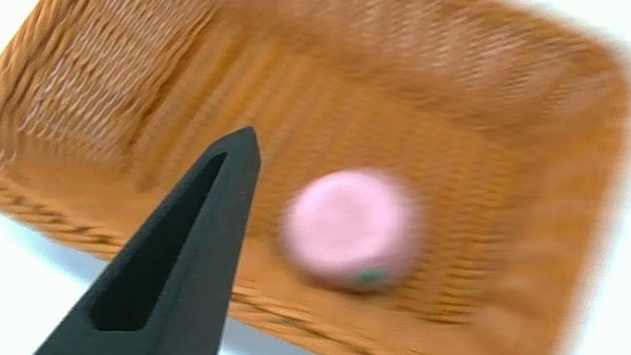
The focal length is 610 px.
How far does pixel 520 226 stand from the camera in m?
0.354

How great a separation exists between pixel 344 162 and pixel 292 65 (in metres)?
0.074

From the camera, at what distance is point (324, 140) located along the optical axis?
383 mm

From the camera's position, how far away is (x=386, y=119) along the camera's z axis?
1.275 ft

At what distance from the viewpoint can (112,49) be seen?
35.6 centimetres

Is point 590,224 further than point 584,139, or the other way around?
point 584,139

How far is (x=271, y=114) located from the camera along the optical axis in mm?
386

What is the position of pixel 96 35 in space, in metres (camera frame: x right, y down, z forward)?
(-0.125, -0.081, 0.345)

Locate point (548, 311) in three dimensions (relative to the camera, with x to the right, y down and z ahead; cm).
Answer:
(11.4, 6.5, 28.2)

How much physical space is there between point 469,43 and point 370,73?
0.237 feet

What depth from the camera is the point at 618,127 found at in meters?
0.313

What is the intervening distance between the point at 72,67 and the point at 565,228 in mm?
285

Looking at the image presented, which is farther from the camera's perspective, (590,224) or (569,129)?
(569,129)

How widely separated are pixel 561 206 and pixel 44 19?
0.299m

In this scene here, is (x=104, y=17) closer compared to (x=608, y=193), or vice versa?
(x=608, y=193)

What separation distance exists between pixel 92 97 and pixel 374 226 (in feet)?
0.589

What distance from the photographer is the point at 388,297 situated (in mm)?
352

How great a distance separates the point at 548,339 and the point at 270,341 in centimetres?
15.5

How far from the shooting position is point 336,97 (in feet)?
1.284

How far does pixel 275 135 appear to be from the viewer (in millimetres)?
382

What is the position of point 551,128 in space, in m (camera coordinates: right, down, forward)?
(0.146, -0.030, 0.360)
